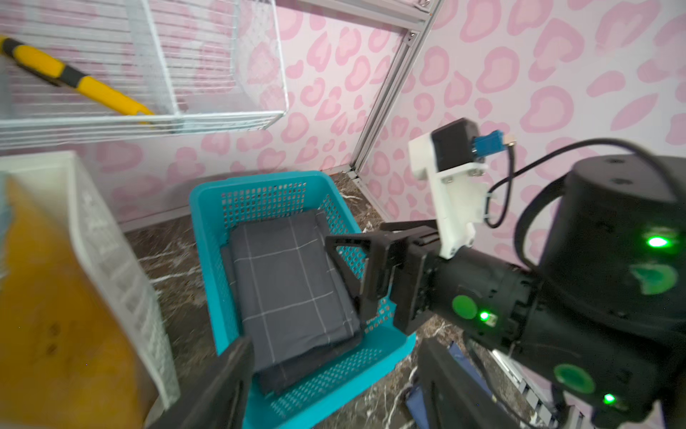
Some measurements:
Roughly how much farther back than the point at <485, 410> is the point at <375, 379> (cm)? A rough figure will do.

26 cm

distance from camera to the point at <253, 338> (cm)? A rough figure will do.

34 cm

Distance of the point at <422, 63> from the lens (cm)? A rough figure will do.

55 cm

Tell me how far into the scene the point at <84, 207> sits, measured from the camera. (in cm) A rough figure will do.

17 cm

depth from camera for the point at <342, 28>
(in cm) A rough figure will do.

41 cm

